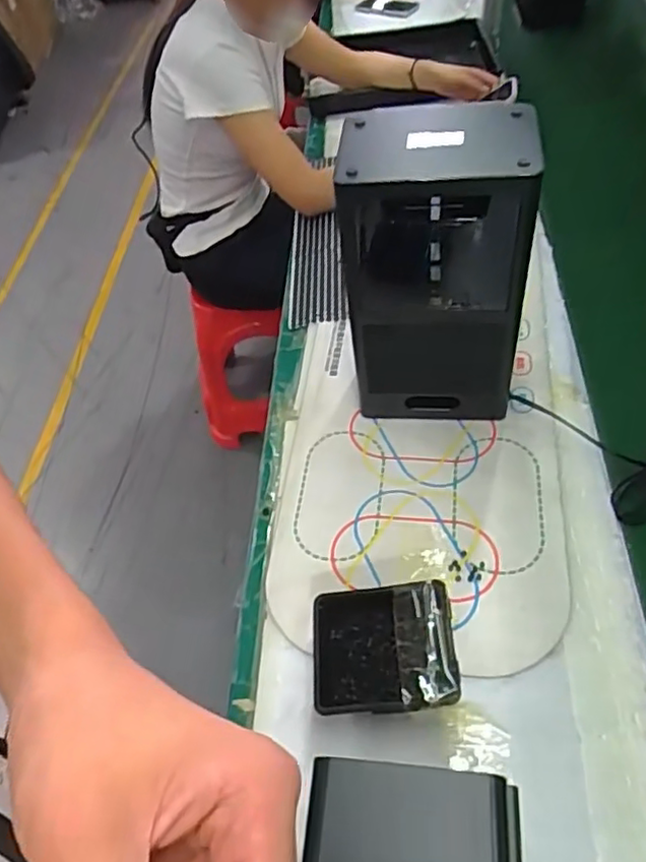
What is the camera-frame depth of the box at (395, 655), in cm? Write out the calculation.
Opposite edges: (312, 649), (455, 649)
Actual size parallel to the image plane ≈ 14.3 cm
Apparent size = 455 − 312 = 143 px
Focal length ≈ 650 px
Depth = focal length × actual size / apparent size = 650 × 14.3 / 143 = 65.0 cm
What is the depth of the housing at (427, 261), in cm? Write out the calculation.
Opposite edges: (438, 103), (438, 418)
Actual size parallel to the image plane ≈ 37.0 cm
Apparent size = 418 − 103 = 315 px
Depth = focal length × actual size / apparent size = 650 × 37.0 / 315 = 76.3 cm
